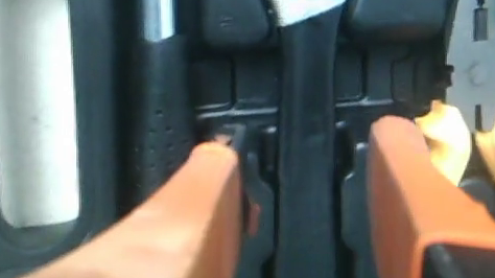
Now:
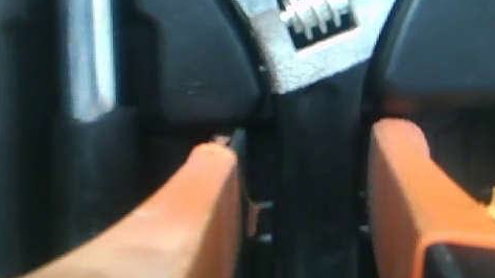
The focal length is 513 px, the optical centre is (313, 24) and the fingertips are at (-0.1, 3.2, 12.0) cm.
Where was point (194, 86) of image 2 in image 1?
[225, 20]
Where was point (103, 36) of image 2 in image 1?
out of view
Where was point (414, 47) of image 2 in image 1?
out of view
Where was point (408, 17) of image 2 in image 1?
out of view
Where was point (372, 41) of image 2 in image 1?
out of view
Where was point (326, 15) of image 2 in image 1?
out of view
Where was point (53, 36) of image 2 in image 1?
out of view
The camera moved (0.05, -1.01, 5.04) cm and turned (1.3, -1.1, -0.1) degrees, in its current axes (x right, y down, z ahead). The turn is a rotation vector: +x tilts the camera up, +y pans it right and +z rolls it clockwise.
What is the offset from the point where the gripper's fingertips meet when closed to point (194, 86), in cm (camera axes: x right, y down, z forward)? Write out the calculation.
Match in image 1: (225, 20)
Lens distortion: small
Without the rotation = (225, 20) rotated by (-1.3, 1.1, 0.1) degrees = (235, 31)
Parallax in y = 31 − 86 = -55 px
Pixels from centre = 31 − 24 = 7 px
Depth = (focal length × move down − pixels from centre × move ahead) ÷ parallax = (513 × (-1.01) − 7 × 5.04) ÷ (-55) = (-518.13 − 35.28) ÷ (-55) = -553.41 ÷ (-55) = 10.1 cm
Right of the camera = (x − centre x) × depth ÷ focal length = (194 − 313) × 10.1 ÷ 513 = -2.3 cm
Down from the camera = (y − centre y) × depth ÷ focal length = (86 − 24) × 10.1 ÷ 513 = 1.2 cm
From the fingertips = (right, down, depth) − fingertips = (-2.3, 1.2, 10.1) − (-0.1, 3.2, 12.0) = (-2.2, -2.0, -1.9) cm
Between the fingers? no
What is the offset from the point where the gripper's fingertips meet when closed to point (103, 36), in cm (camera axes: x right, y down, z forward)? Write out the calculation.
Match in image 1: out of view, so can't triangulate
Depth by eye ≈ 10.2 cm
Right of the camera = (x − centre x) × depth ÷ focal length = (103 − 313) × 10.2 ÷ 513 = -4.2 cm
Down from the camera = (y − centre y) × depth ÷ focal length = (36 − 24) × 10.2 ÷ 513 = 0.2 cm
From the fingertips = (right, down, depth) − fingertips = (-4.2, 0.2, 10.2) − (-0.1, 3.2, 12.0) = (-4.1, -3.0, -1.8) cm
Between the fingers? no
